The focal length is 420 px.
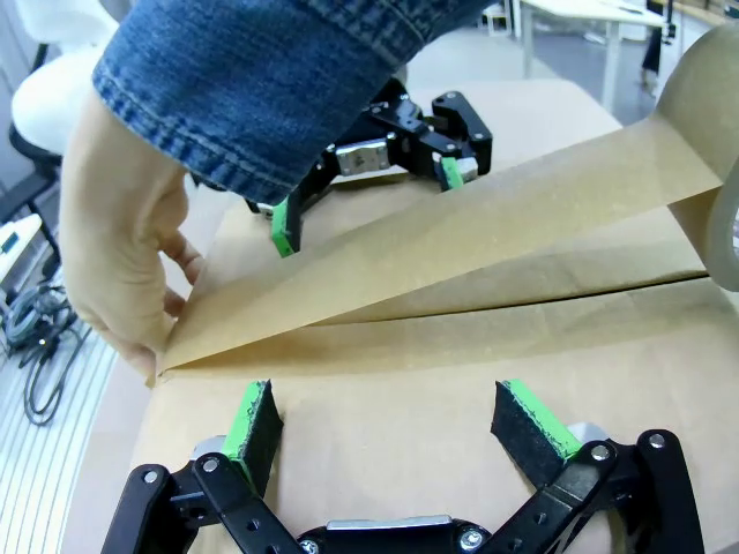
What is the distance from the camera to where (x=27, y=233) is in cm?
69.4

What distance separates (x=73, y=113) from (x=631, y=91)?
3340mm

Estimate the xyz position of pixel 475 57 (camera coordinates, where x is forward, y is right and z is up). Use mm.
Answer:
(2910, 828, 1805)

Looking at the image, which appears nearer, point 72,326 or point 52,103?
point 52,103

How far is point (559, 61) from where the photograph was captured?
288.1cm

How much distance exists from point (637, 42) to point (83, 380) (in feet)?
17.317

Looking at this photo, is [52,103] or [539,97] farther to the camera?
[539,97]

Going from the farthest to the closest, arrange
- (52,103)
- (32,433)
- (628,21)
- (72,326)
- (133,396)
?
(628,21) → (72,326) → (32,433) → (52,103) → (133,396)

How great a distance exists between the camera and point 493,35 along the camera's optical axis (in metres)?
3.288

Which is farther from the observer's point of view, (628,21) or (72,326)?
(628,21)

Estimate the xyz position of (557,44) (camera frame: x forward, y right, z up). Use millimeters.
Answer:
(3302, 1799, 2327)

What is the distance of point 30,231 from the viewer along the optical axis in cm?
70.7

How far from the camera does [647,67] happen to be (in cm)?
243.2

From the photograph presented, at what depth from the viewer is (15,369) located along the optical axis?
551mm

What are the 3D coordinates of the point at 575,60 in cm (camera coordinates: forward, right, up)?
(290.4, 173.7, 190.8)

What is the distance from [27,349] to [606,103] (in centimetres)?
203.4

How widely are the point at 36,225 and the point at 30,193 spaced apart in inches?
55.58

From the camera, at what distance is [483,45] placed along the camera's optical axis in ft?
10.285

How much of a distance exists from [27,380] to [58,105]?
44.7cm

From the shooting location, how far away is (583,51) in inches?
122.74

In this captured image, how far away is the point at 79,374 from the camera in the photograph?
20.54 inches

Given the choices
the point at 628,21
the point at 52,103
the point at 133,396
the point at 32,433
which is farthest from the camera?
the point at 628,21

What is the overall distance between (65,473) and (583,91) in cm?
95.5
